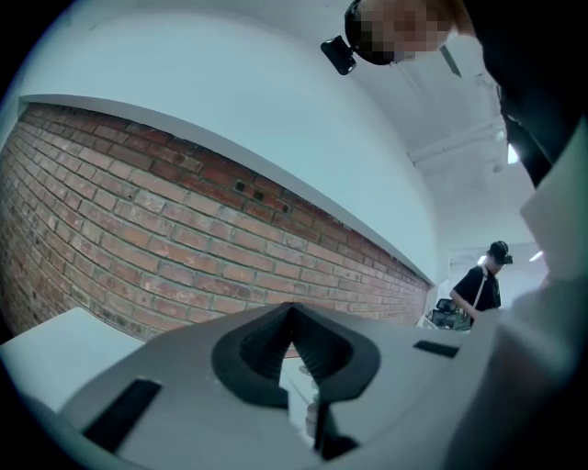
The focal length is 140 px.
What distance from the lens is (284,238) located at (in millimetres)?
539

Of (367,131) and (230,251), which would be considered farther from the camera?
(367,131)

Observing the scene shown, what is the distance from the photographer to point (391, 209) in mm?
756

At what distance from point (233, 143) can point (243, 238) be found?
0.987ft

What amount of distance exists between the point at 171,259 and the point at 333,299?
0.686 meters

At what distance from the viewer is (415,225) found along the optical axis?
1.035 meters

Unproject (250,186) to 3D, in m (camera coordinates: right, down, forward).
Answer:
(-0.159, -0.180, 0.488)

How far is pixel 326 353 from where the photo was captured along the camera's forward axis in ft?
0.212

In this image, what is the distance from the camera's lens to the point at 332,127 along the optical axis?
21.71 inches

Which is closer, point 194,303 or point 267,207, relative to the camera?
point 194,303

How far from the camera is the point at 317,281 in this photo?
59.6cm

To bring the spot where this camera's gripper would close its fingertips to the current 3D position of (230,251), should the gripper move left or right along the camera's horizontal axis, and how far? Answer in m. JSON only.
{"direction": "left", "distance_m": 0.218}

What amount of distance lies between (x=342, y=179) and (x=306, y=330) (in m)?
0.570

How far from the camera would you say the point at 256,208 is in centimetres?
49.4

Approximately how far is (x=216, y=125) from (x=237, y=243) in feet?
1.229

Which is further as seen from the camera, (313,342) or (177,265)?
(177,265)

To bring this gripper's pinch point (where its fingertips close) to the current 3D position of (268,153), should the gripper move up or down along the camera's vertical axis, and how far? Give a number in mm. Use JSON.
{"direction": "up", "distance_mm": 298}

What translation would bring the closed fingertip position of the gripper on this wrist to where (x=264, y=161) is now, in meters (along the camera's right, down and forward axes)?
(-0.095, -0.278, 0.276)

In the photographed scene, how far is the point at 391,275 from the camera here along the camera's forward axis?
3.203ft

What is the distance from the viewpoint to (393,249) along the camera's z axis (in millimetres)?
767

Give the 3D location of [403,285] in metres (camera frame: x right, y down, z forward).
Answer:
(1.102, 0.499, 1.121)

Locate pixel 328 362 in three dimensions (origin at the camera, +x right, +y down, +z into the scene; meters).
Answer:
(0.021, 0.074, 0.062)

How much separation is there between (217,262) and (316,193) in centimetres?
41.1

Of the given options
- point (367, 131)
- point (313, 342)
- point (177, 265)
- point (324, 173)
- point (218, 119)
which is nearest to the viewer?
point (313, 342)

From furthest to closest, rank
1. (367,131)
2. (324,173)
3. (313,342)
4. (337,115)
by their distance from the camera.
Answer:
(367,131) → (337,115) → (324,173) → (313,342)

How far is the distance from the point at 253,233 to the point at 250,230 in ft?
0.045

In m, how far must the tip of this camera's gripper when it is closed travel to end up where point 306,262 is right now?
0.474
